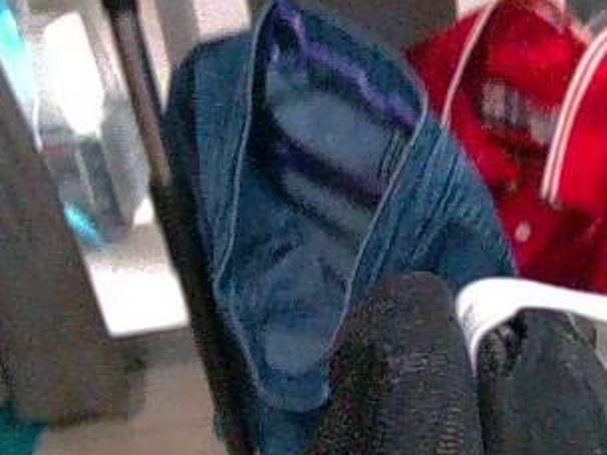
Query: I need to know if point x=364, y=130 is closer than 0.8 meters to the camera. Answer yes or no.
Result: yes
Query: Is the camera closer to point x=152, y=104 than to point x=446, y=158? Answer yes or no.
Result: no
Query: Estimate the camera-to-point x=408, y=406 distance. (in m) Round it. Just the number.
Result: 0.07
